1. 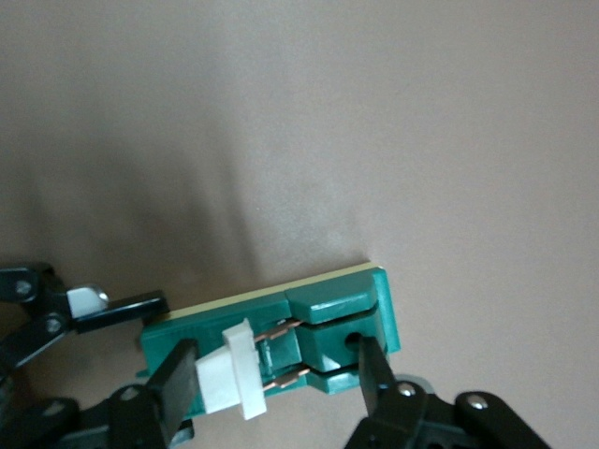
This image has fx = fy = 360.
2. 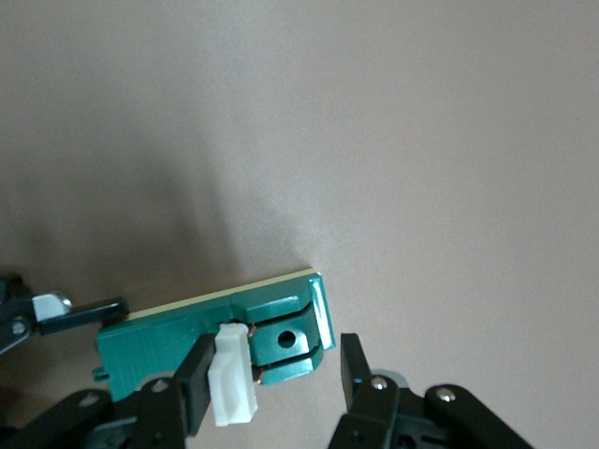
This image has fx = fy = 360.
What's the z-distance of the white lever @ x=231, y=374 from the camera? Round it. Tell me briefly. Looks like 14 centimetres.
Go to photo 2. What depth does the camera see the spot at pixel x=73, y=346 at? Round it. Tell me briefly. 20 centimetres.
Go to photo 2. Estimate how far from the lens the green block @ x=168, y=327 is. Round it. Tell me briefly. Approximately 18 centimetres.
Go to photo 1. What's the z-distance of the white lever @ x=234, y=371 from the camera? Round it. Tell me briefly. About 15 centimetres from the camera.
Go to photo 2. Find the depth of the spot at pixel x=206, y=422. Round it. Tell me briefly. The depth is 22 centimetres.
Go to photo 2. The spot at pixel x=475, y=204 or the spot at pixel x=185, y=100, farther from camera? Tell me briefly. The spot at pixel x=475, y=204 is further.
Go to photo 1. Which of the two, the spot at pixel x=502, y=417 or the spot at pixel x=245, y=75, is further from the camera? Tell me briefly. Farther: the spot at pixel x=245, y=75
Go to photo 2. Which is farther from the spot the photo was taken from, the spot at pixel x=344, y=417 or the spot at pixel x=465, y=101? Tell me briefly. The spot at pixel x=465, y=101, it's more distant.
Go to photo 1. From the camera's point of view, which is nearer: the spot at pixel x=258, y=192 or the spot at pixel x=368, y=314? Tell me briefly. I'd say the spot at pixel x=368, y=314.
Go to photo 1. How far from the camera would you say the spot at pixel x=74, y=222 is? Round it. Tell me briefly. The camera is 18 centimetres from the spot at pixel x=74, y=222.
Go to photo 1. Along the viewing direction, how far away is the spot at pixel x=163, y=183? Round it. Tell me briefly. That's 18 centimetres.
